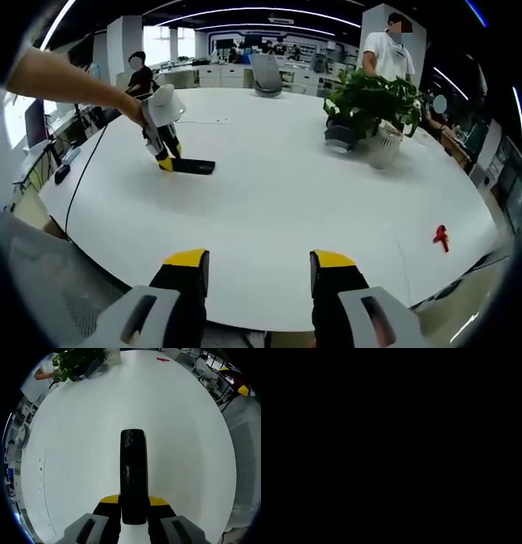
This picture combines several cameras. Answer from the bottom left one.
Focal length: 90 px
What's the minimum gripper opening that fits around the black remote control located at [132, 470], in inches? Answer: 1.5 in
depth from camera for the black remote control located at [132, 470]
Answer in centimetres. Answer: 11.5 cm
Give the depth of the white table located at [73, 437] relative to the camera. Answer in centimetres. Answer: 15.5 cm
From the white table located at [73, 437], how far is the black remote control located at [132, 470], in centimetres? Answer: 15.2 cm
